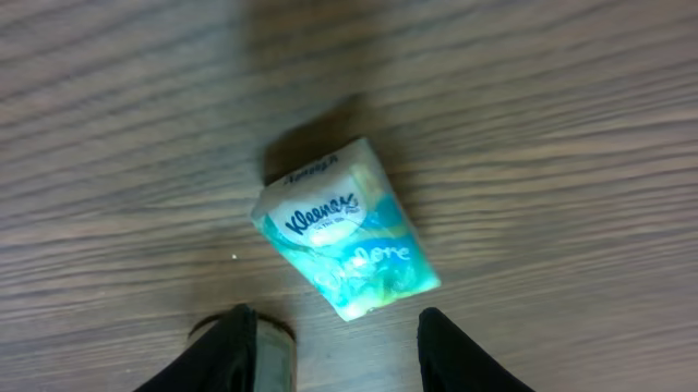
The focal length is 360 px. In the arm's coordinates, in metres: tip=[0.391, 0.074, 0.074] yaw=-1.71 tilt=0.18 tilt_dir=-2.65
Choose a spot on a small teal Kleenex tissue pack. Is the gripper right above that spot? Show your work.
Small teal Kleenex tissue pack: pixel (346, 231)
Where the gripper would land: (333, 220)
Error right in the picture ~ 0.006 m
Error up in the picture ~ -0.005 m
Picture right, in the arm's axes = (cos(yaw), sin(yaw)) = (cos(-1.71), sin(-1.71)) = (-0.139, -0.990)
Picture up, in the arm's axes = (-sin(yaw), cos(yaw)) = (0.990, -0.139)
Move = error right * picture right + error up * picture up = 0.006 * (-0.139, -0.990) + (-0.005) * (0.990, -0.139) = (-0.006, -0.005) m
New position = tip + move = (0.391, 0.074) + (-0.006, -0.005) = (0.385, 0.069) m
Length of the move = sqrt((-0.006)**2 + (-0.005)**2) = 0.008 m
Lined up (within 0.02 m)? 0.008 < 0.02, so yes
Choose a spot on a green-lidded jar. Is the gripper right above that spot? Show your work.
Green-lidded jar: pixel (278, 355)
Where the gripper would land: (333, 220)
Error right in the picture ~ -0.031 m
Error up in the picture ~ -0.098 m
Picture right, in the arm's axes = (cos(yaw), sin(yaw)) = (cos(-1.71), sin(-1.71)) = (-0.139, -0.990)
Picture up, in the arm's axes = (-sin(yaw), cos(yaw)) = (0.990, -0.139)
Move = error right * picture right + error up * picture up = -0.031 * (-0.139, -0.990) + (-0.098) * (0.990, -0.139) = (-0.093, 0.044) m
New position = tip + move = (0.391, 0.074) + (-0.093, 0.044) = (0.298, 0.118) m
Length of the move = sqrt((-0.093)**2 + 0.044**2) = 0.103 m
Lined up (within 0.02 m)? 0.103 >= 0.02, so no
